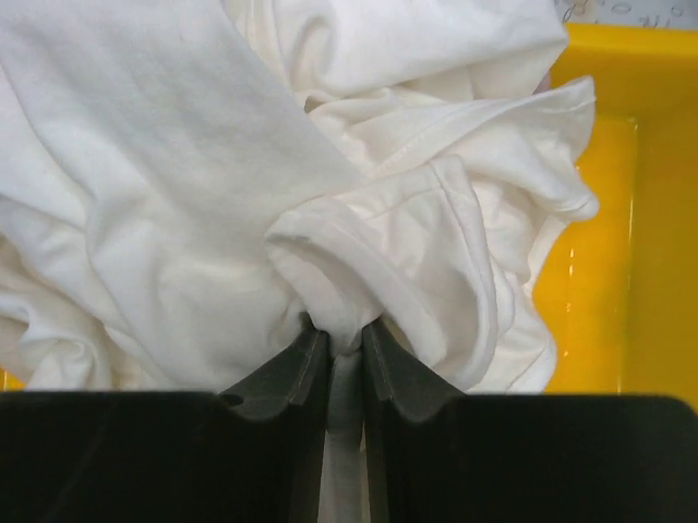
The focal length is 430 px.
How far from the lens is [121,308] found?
0.13 m

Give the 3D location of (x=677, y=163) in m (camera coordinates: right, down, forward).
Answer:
(0.162, -0.050, 0.208)

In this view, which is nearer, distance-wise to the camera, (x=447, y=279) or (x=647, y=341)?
(x=447, y=279)

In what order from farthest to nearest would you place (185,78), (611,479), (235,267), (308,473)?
(235,267)
(185,78)
(308,473)
(611,479)

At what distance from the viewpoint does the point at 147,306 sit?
0.13 m

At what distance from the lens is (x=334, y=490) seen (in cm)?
12.2

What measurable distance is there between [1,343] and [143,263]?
0.07 meters

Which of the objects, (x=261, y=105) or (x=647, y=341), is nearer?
(x=261, y=105)

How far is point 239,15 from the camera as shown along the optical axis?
131 millimetres

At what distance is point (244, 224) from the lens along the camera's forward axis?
5.29 inches

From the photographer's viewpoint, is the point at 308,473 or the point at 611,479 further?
the point at 308,473

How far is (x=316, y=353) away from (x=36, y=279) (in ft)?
0.37

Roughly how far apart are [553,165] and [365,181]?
77 mm

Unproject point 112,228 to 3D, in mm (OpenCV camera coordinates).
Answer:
(-75, -12, 134)

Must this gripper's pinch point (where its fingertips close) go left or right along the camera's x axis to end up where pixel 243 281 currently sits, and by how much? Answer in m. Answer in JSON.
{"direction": "left", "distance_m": 0.032}

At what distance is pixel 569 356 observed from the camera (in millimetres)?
234

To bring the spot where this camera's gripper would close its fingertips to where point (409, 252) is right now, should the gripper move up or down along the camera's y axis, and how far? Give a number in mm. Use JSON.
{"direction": "up", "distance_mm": 24}

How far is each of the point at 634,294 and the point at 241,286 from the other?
209 mm

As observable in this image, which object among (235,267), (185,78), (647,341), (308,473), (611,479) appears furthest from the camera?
(647,341)

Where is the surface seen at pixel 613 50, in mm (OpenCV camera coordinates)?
(114, -93, 182)

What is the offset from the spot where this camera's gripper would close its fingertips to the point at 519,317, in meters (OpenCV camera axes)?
(0.068, 0.001, 0.017)

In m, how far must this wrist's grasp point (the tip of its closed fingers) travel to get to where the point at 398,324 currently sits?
0.03

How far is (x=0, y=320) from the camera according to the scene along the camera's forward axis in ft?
0.50

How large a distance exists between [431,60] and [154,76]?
0.283 feet

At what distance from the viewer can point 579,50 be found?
0.602 ft

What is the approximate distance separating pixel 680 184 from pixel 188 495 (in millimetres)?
254

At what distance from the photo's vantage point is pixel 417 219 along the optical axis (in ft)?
0.45
